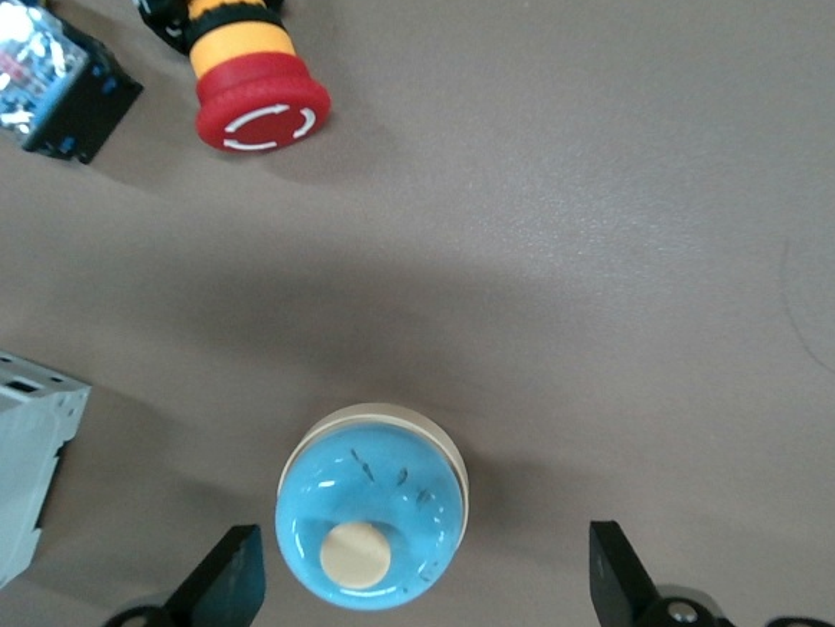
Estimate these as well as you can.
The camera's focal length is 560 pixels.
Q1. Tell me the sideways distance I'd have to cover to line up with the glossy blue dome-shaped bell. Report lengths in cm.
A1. left 1.5 cm

